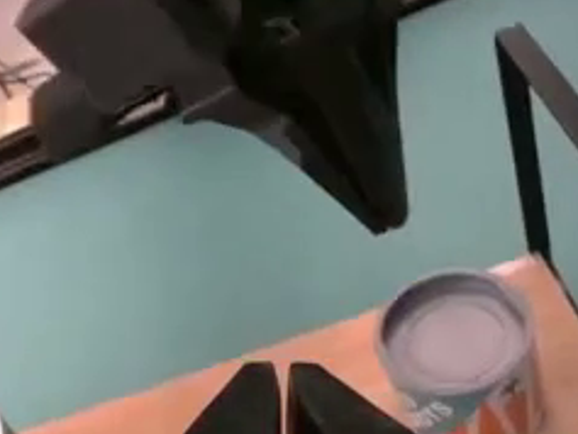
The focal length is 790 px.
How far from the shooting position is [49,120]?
0.272m

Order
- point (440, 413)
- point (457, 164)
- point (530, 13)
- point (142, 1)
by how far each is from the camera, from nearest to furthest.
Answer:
point (142, 1) → point (440, 413) → point (457, 164) → point (530, 13)

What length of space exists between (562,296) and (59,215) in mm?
421

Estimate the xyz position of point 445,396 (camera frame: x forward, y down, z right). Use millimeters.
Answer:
(317, 71, 61)

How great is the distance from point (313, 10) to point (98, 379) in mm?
351

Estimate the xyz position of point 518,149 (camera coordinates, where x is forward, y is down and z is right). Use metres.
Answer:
(0.373, -0.030, 0.103)

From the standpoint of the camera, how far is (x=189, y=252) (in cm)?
57.3

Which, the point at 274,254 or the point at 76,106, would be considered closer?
the point at 76,106

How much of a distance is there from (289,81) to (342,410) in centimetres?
17.1

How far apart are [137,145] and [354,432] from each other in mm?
635

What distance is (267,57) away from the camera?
9.38 inches

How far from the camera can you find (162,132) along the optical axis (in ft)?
2.285

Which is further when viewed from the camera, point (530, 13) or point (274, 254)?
point (530, 13)

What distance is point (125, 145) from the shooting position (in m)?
0.700

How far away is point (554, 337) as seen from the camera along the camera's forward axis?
1.245 feet

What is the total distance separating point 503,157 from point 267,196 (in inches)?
6.53

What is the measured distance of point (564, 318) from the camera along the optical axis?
1.266ft

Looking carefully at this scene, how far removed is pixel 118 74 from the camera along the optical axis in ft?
0.627

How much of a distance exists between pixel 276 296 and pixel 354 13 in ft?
1.003

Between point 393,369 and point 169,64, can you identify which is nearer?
point 169,64

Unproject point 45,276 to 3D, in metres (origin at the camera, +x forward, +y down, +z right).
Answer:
(0.607, 0.047, -0.193)

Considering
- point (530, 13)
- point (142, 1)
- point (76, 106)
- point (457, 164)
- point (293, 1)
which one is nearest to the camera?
point (142, 1)

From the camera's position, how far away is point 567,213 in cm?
48.8
